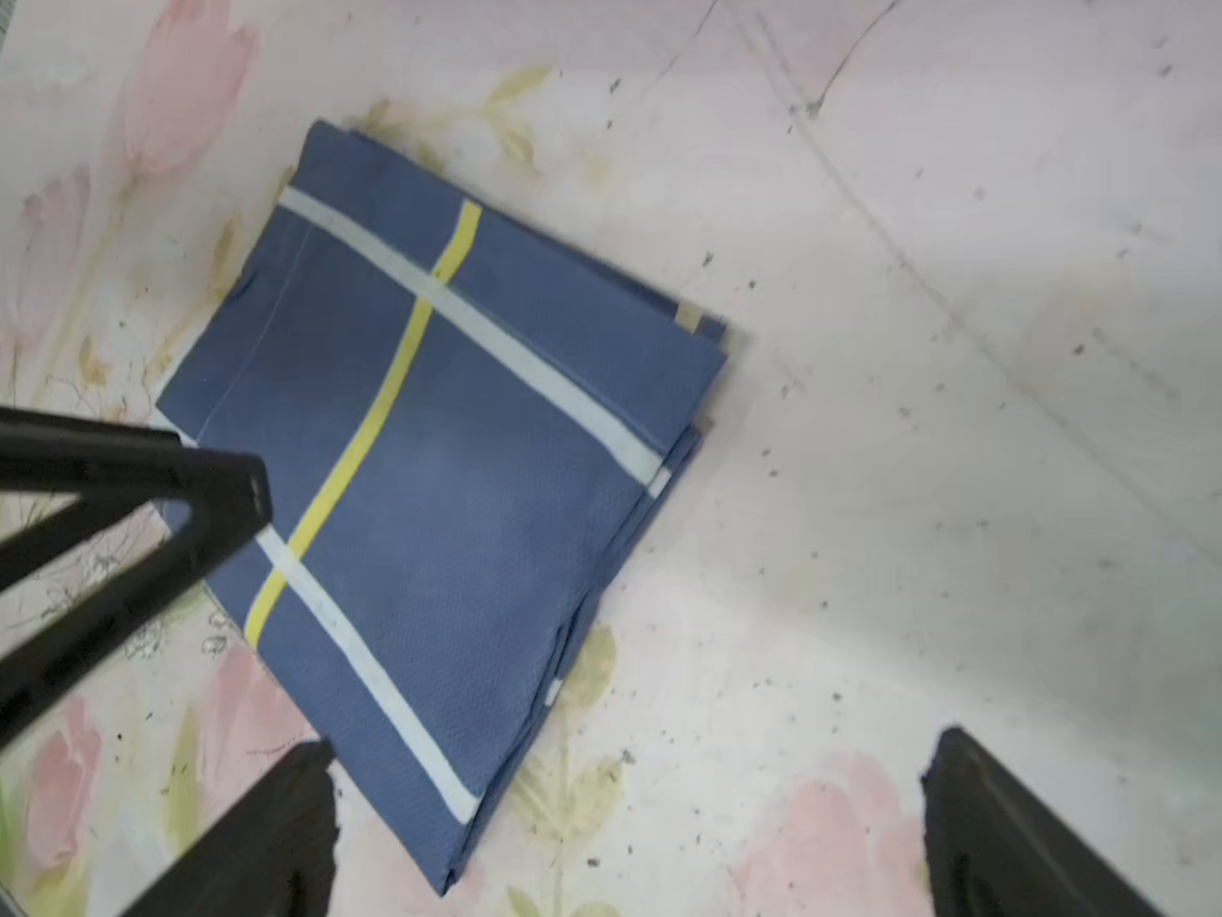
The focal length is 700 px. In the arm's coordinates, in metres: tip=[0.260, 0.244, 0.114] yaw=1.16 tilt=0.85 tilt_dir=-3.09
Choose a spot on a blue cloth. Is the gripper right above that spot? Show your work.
Blue cloth: at (489, 516)
Spot straight below the gripper: (799, 688)
Error right in the image: about -0.098 m
Error up in the image: about 0.045 m
Image right, in the arm's axes = (cos(yaw), sin(yaw)) = (cos(1.16), sin(1.16)) = (0.399, 0.917)
Image up, in the arm's axes = (-sin(yaw), cos(yaw)) = (-0.917, 0.399)
Move = error right * image right + error up * image up = -0.098 * (0.399, 0.917) + 0.045 * (-0.917, 0.399) = (-0.080, -0.072) m
Target = tip + move = (0.260, 0.244) + (-0.080, -0.072) = (0.180, 0.172) m
Length of the move = sqrt((-0.080)^2 + (-0.072)^2) = 0.108 m
Lined up (within 0.02 m)? 0.108 >= 0.02, so no
